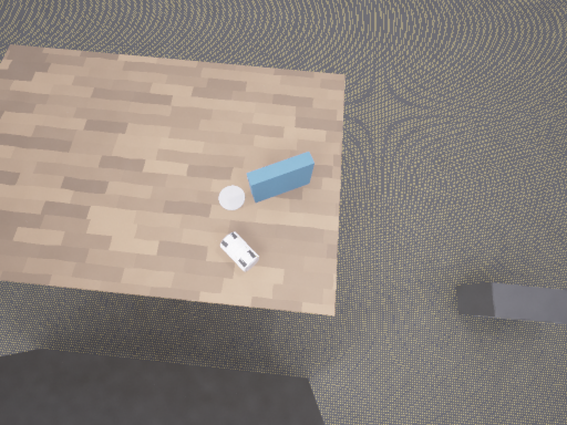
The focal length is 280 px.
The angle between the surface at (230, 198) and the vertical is 90 degrees.
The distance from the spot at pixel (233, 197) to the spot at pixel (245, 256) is 23.3 cm.
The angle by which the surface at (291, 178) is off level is 90 degrees.
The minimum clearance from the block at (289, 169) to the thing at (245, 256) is 12.8 cm.
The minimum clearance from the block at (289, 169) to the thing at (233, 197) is 2.5 cm.
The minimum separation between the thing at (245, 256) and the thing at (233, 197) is 9.1 cm.
